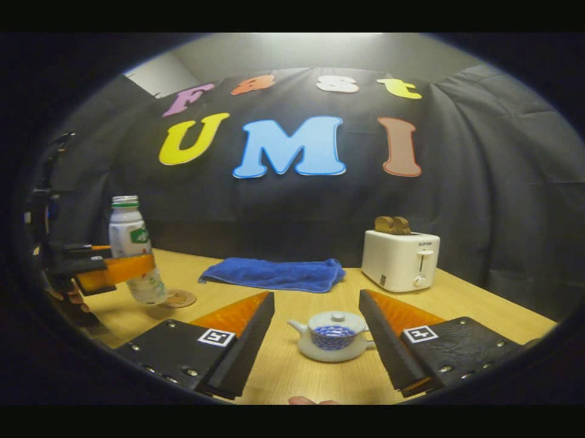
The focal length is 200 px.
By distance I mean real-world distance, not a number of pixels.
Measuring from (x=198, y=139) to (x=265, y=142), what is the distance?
0.973 feet

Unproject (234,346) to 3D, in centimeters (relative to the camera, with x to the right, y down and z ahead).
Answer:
(-2.7, 6.4, 6.6)

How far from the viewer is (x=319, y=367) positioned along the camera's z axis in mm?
154

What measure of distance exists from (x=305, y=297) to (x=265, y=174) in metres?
0.426

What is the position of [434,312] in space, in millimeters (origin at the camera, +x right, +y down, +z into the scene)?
(250, 189, 234)

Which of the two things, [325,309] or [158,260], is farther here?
[158,260]

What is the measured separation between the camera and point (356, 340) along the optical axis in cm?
15.6

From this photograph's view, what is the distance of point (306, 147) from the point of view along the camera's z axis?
589mm

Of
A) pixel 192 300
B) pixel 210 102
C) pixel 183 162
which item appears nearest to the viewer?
pixel 192 300

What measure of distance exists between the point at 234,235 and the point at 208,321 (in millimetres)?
553

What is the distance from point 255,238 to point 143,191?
56.2cm

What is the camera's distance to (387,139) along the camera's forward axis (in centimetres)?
56.6

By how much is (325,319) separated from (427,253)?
278 millimetres

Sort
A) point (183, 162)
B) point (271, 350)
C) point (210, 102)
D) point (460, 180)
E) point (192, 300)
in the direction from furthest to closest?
point (210, 102)
point (183, 162)
point (460, 180)
point (192, 300)
point (271, 350)

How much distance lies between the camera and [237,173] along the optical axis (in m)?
0.609

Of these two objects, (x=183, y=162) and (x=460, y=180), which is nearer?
(x=460, y=180)

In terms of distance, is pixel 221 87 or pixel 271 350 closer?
pixel 271 350

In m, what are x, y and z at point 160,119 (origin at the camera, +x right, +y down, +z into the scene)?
(-0.651, -0.554, 0.657)

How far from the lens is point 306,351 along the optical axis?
0.550 feet

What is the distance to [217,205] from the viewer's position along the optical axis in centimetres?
62.4

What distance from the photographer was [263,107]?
65.9 cm

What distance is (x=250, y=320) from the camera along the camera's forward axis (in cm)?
9.6

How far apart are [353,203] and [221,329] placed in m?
0.548
